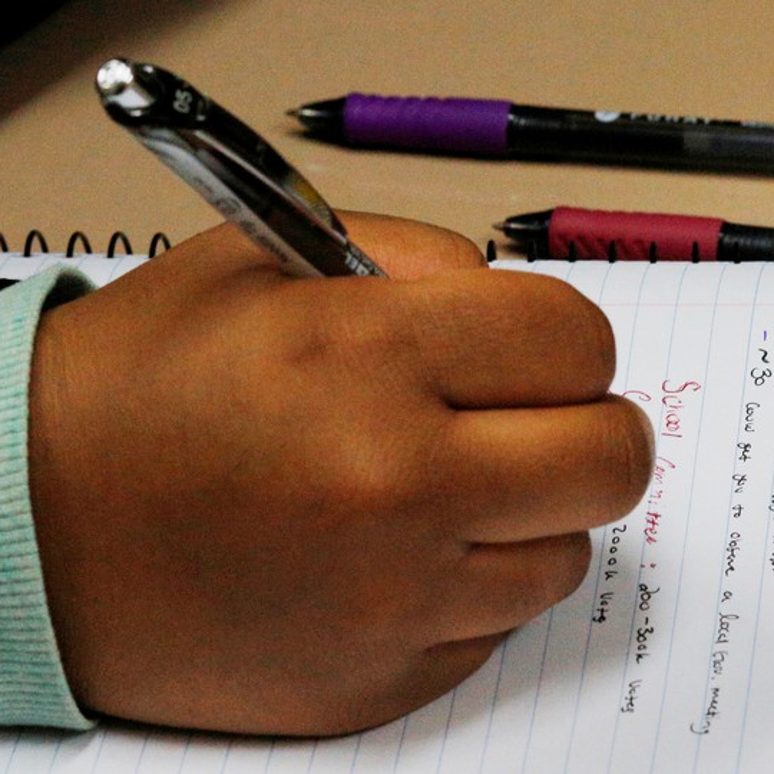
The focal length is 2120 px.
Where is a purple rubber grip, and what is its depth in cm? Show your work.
Position in the image: (429, 123)
Opposite edges: (346, 118), (506, 128)
Size in pixels = sqrt((506 - 346)^2 + (128 - 118)^2) = 160 px
True size ≈ 3.7 cm
Depth = focal length * true size / size in pixels = 2120 * 3.7 / 160 = 49.0 cm
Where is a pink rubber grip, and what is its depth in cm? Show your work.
Position in the image: (631, 235)
Opposite edges: (551, 231), (717, 240)
Size in pixels = sqrt((717 - 551)^2 + (240 - 231)^2) = 166 px
True size ≈ 3.6 cm
Depth = focal length * true size / size in pixels = 2120 * 3.6 / 166 = 46.0 cm
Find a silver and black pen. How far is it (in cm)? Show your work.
Position in the image: (230, 168)
Opposite edges: (103, 65), (381, 274)
Size in pixels = sqrt((381 - 103)^2 + (274 - 65)^2) = 348 px
True size ≈ 5.3 cm
Depth = focal length * true size / size in pixels = 2120 * 5.3 / 348 = 32.3 cm
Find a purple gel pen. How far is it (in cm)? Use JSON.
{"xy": [618, 139], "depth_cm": 48.5}
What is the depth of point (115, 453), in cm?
34.5
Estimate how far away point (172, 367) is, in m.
0.344
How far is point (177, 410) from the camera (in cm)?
34.2
